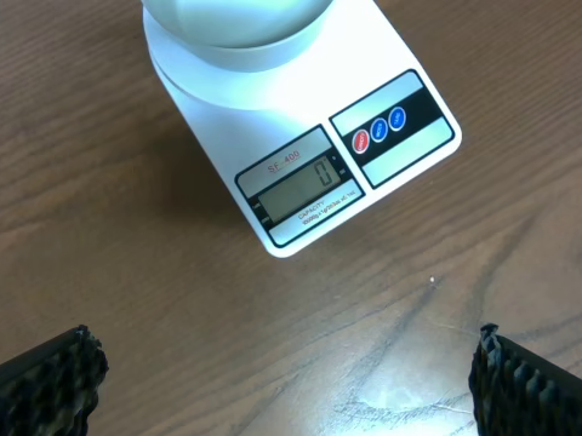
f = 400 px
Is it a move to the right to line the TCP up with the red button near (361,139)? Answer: yes
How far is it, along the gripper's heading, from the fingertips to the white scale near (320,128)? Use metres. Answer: 0.185 metres
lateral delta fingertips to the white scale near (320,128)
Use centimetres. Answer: 2.0 centimetres right
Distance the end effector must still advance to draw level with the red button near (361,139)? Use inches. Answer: 7.2 inches
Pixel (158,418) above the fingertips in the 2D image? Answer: no
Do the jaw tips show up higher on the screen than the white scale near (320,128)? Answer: no
